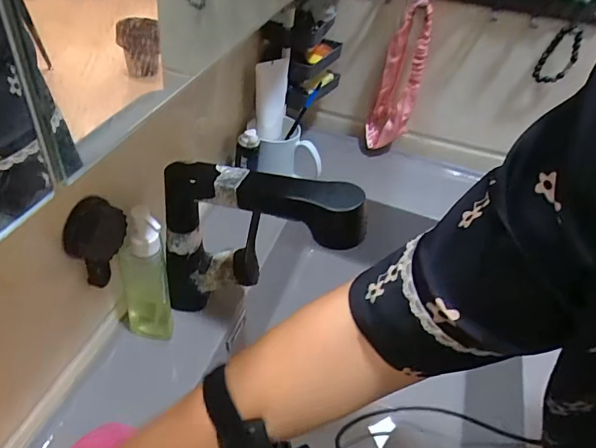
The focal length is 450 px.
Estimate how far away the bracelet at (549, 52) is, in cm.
63.8
